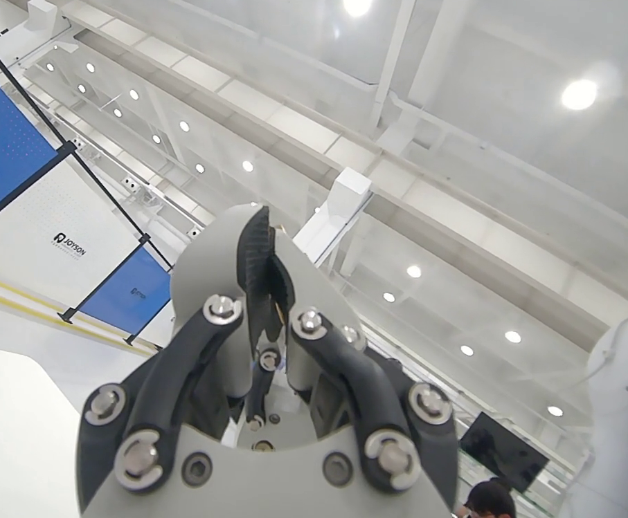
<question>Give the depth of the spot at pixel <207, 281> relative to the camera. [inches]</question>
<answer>Approx. 4.4 inches.</answer>
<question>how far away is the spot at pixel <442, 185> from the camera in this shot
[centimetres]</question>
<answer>Approx. 462.8 centimetres.</answer>
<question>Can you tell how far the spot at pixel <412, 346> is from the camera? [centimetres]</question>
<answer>Approx. 677.9 centimetres.</answer>
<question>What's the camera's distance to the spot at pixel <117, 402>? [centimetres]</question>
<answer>Approx. 8.0 centimetres.</answer>
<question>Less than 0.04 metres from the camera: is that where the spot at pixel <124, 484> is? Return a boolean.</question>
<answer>False</answer>
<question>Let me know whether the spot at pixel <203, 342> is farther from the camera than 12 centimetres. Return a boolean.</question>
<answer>False</answer>
